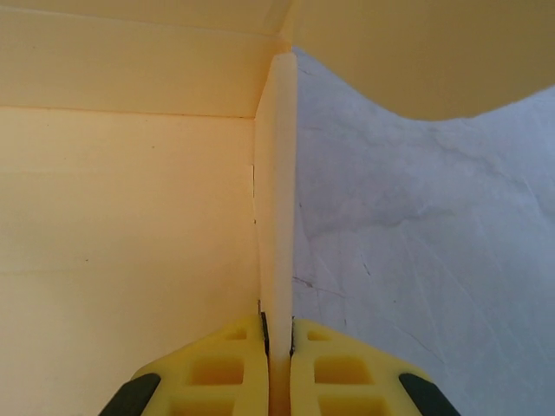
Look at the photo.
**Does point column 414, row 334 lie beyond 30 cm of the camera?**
No

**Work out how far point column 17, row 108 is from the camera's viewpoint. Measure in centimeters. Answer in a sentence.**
The camera is separated from point column 17, row 108 by 10.8 cm.

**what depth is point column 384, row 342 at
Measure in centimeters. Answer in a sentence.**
The distance from the camera to point column 384, row 342 is 12.4 cm.

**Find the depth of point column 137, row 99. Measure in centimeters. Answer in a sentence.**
From the lens, point column 137, row 99 is about 10.4 cm away.

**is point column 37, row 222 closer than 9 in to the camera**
Yes

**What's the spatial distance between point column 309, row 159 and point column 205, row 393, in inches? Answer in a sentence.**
The distance separating point column 309, row 159 and point column 205, row 393 is roughly 3.5 in.

